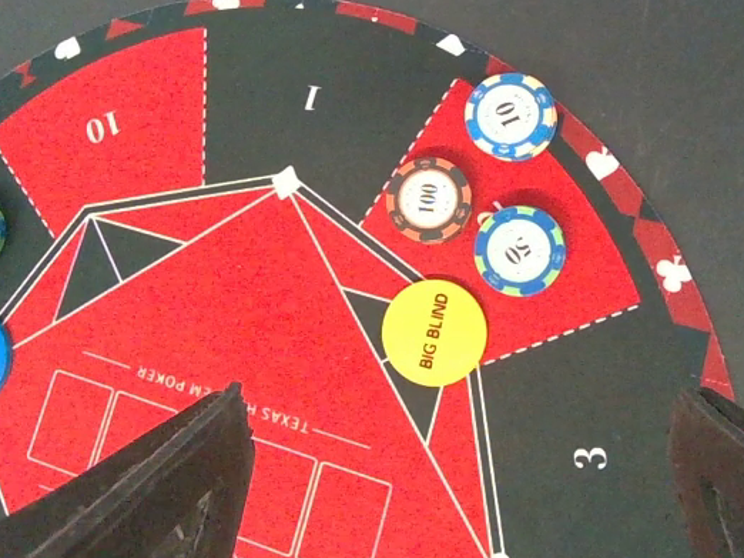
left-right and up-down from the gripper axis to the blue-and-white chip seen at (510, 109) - 2.5 cm right, 0.7 cm up
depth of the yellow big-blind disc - 25.7 cm
